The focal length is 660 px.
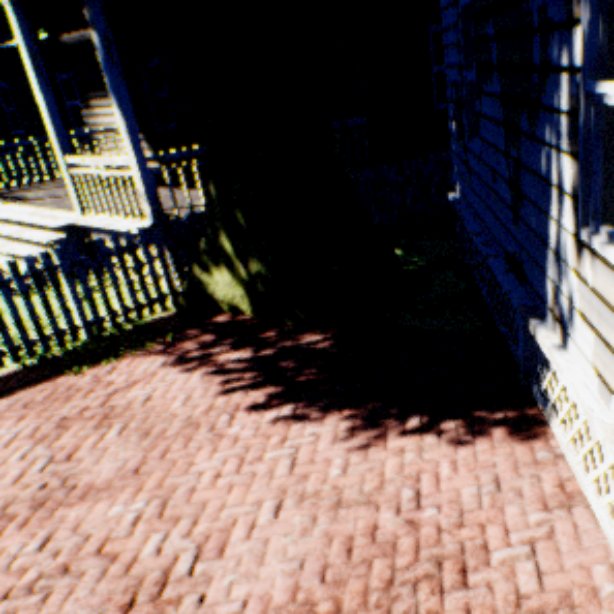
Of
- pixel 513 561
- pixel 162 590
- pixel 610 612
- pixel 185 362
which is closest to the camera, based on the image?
pixel 610 612

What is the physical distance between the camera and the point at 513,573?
12.9 feet

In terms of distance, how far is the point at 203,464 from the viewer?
609cm

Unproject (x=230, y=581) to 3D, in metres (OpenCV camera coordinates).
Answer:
(-0.52, 1.89, 4.45)

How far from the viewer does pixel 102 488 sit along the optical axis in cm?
601

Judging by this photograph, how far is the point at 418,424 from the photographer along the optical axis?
238 inches

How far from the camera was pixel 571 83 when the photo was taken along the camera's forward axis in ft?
13.0

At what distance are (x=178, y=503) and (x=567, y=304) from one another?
11.4 ft

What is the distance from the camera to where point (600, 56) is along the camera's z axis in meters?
3.64

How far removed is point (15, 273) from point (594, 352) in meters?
7.57

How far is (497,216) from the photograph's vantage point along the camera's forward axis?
22.9ft

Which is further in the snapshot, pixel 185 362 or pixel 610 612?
pixel 185 362

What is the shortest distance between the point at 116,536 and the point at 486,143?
527cm

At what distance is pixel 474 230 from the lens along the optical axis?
8.29m

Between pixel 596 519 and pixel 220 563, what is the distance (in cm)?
271

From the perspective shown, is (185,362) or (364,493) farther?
(185,362)

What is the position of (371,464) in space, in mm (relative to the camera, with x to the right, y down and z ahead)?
(558, 1359, 5545)

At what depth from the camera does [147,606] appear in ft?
14.4

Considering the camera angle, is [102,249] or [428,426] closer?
[428,426]

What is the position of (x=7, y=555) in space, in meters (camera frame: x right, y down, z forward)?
(-2.25, 1.93, 5.31)

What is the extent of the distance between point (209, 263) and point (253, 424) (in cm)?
396

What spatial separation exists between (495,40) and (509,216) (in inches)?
59.5

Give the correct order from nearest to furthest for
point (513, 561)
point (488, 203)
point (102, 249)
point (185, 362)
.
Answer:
point (513, 561) → point (488, 203) → point (185, 362) → point (102, 249)
